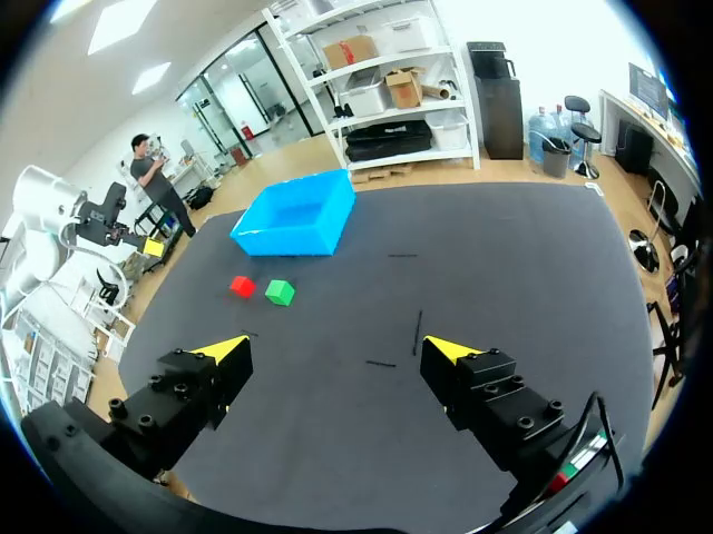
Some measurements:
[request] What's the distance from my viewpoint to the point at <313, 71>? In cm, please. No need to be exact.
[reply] 230
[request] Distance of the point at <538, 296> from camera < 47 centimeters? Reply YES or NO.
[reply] YES
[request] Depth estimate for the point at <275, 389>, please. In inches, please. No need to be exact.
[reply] 11
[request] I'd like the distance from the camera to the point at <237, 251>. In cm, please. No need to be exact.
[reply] 54
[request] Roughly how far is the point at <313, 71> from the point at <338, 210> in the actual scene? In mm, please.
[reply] 3035
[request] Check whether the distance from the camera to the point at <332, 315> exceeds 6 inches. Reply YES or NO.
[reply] YES
